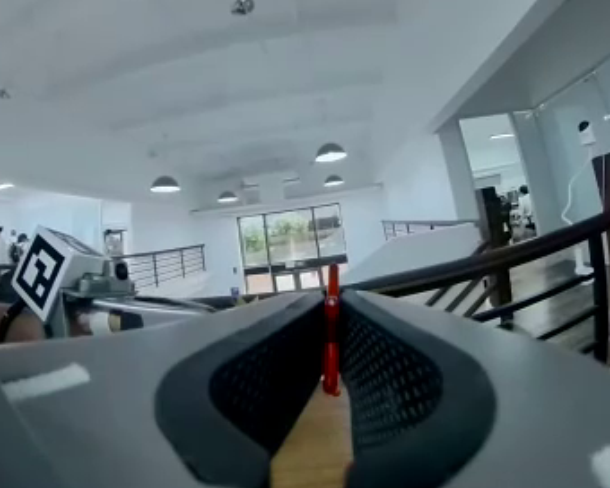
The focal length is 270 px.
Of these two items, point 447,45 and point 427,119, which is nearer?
point 447,45

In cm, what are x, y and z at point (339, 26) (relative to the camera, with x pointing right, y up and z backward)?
(40.1, 274.0, -267.2)

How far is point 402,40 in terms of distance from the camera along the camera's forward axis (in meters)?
2.68

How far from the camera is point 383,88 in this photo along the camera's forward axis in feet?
13.92

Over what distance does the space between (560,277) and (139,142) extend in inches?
308.37

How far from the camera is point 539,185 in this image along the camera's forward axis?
10.113ft

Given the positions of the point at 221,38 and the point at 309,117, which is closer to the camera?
the point at 221,38

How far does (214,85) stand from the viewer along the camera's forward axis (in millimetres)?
3769

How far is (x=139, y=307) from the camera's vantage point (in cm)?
22.6

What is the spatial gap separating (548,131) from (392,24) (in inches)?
113.55

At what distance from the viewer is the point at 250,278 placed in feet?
22.84

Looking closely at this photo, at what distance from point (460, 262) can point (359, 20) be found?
3.35 m

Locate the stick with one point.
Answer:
[329,341]

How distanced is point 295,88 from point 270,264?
13.834 ft

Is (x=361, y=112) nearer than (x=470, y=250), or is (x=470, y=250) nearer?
(x=470, y=250)

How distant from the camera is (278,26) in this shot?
2607 millimetres

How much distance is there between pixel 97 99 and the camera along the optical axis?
3579 millimetres

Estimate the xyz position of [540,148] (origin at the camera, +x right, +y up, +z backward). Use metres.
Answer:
(3.574, 1.221, -3.018)
